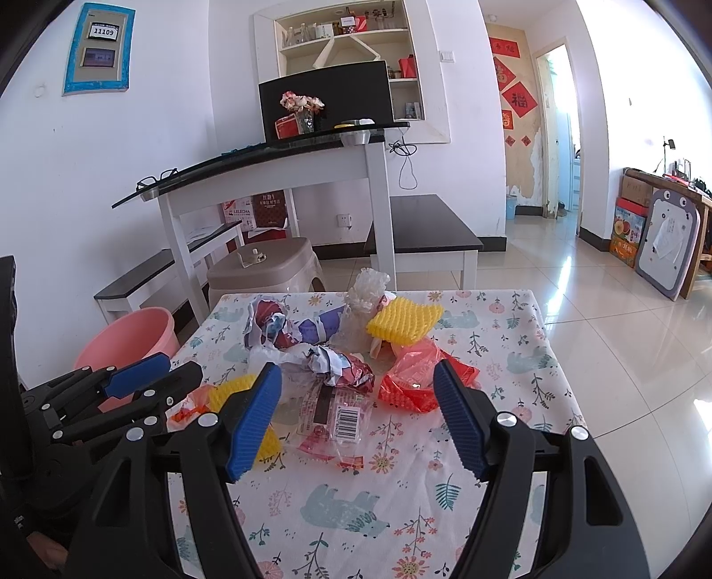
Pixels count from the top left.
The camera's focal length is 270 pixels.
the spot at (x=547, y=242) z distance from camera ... 1.90 m.
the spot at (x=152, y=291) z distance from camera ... 0.84 m.
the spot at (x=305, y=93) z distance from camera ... 1.19 m.
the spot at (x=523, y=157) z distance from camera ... 2.35 m.
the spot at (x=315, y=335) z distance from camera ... 0.33 m.
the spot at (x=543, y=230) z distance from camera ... 2.20 m.
